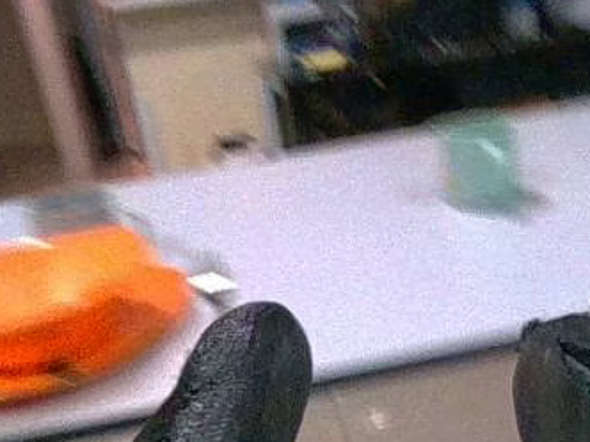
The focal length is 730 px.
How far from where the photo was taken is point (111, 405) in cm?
43.8

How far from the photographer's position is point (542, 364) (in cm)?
8.5

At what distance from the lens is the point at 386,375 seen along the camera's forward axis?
451mm

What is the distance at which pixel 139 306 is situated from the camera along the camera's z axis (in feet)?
1.88

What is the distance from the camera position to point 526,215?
26.59 inches

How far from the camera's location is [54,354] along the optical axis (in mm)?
480
